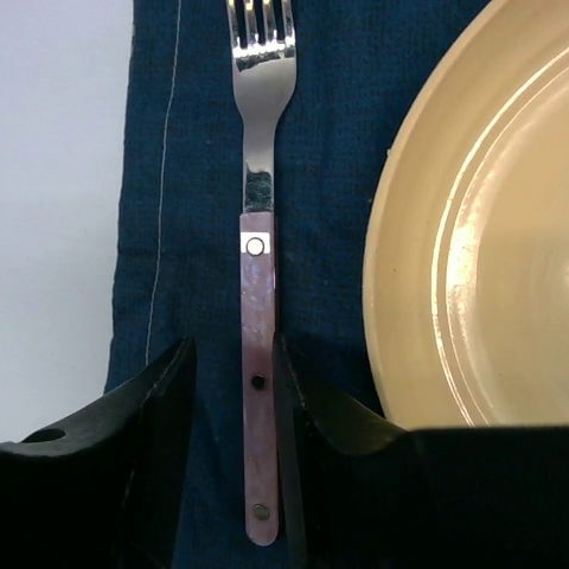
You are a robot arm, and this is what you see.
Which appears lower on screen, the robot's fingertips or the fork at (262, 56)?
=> The robot's fingertips
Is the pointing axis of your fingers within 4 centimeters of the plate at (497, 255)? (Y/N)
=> N
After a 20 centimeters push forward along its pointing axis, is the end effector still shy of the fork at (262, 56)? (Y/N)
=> N
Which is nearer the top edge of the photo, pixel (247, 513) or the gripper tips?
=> The gripper tips
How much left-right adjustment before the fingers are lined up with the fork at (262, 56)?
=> Right 1.0 centimeters
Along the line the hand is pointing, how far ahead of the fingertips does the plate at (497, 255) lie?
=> 1.2 centimeters
